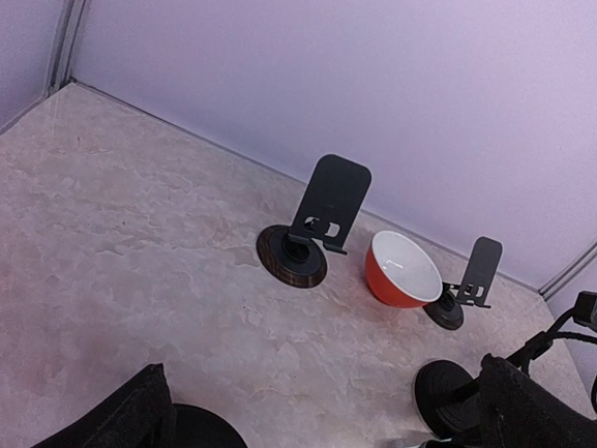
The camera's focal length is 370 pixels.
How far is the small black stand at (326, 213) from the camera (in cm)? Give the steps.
Real size ~ 15.3 cm
Edges: (276, 276), (364, 167)
Apparent size = sqrt((364 - 276)**2 + (276 - 167)**2) = 140 px
Distance = focal length * real size / apparent size = 370 * 15.3 / 140 = 40.4 cm
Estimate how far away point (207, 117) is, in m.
0.542
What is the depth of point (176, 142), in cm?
47.5
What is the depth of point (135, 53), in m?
0.468
